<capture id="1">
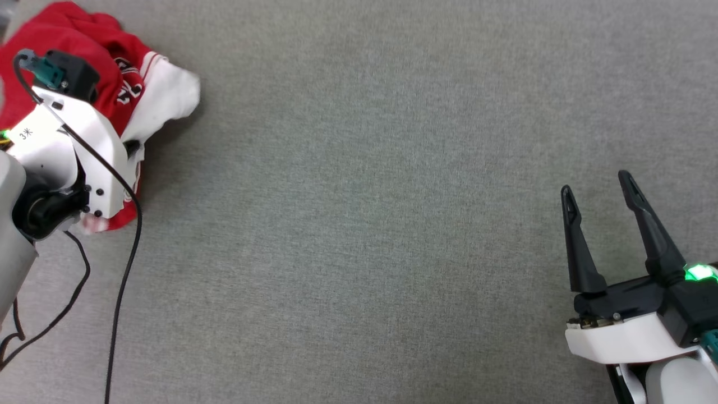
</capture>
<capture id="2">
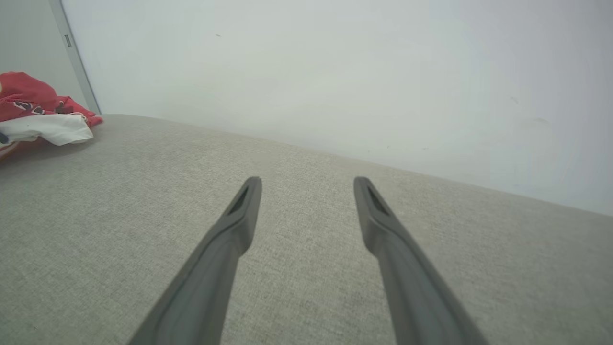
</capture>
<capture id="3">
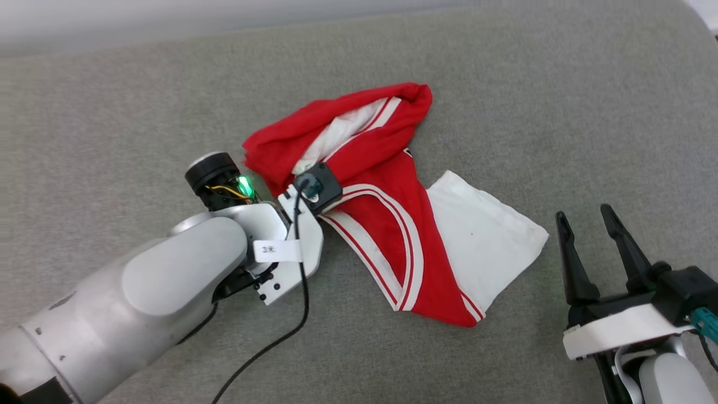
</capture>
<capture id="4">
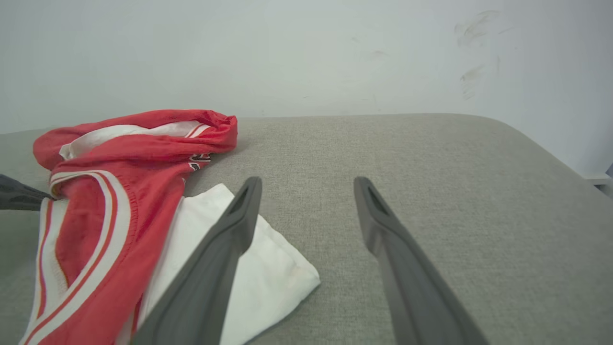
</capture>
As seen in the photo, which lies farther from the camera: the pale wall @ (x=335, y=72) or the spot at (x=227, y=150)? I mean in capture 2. the pale wall @ (x=335, y=72)
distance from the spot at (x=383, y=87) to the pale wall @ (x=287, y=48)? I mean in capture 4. roughly 23.1 centimeters
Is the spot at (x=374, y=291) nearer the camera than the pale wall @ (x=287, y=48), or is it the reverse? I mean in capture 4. the spot at (x=374, y=291)
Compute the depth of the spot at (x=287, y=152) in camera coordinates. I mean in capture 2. roughly 37.1 centimeters
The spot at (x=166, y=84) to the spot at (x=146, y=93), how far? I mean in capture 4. roughly 6.6 centimeters
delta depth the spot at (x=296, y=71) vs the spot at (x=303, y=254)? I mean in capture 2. roughly 31.4 centimeters
